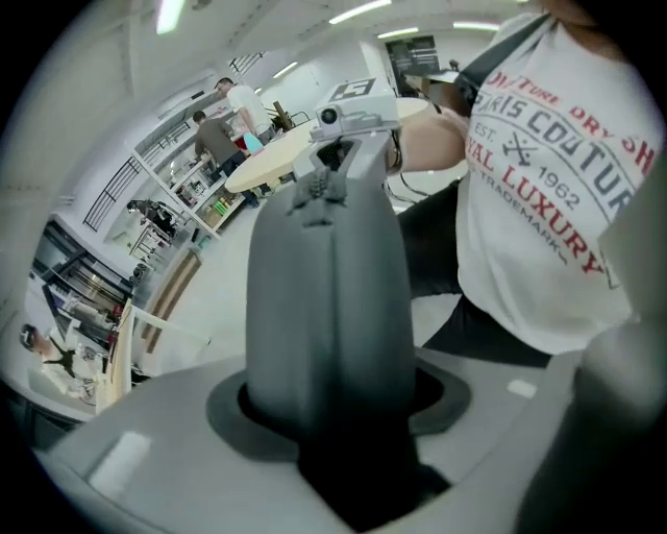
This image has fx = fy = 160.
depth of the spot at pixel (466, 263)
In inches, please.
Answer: ~9.7 in
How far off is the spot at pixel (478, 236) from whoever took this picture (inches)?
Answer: ~7.7 in
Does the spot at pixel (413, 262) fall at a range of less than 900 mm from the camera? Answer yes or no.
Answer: yes
